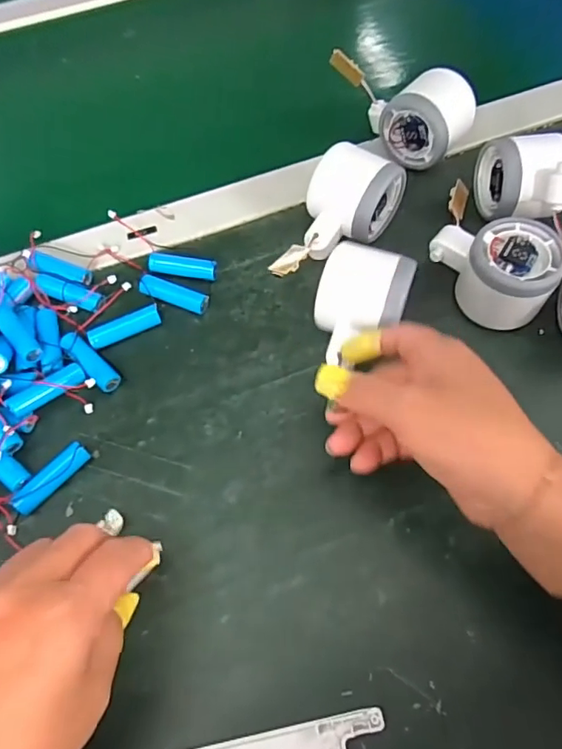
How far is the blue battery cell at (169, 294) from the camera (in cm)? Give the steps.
Edge pixels: (139, 281), (207, 307)
True size ≈ 5.2 cm
Size in pixels = √((207 - 139)² + (307 - 281)²) = 73 px
Focal length ≈ 530 px
Depth = focal length × true size / size in pixels = 530 × 5.2 / 73 = 37.8 cm
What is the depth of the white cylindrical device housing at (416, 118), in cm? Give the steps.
Edge pixels: (382, 145), (473, 91)
True size ≈ 8.5 cm
Size in pixels = √((473 - 382)² + (145 - 91)²) = 106 px
Depth = focal length × true size / size in pixels = 530 × 8.5 / 106 = 42.5 cm
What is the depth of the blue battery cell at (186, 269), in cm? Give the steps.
Edge pixels: (148, 261), (216, 271)
True size ≈ 5.1 cm
Size in pixels = √((216 - 148)² + (271 - 261)²) = 69 px
Depth = focal length × true size / size in pixels = 530 × 5.1 / 69 = 39.2 cm
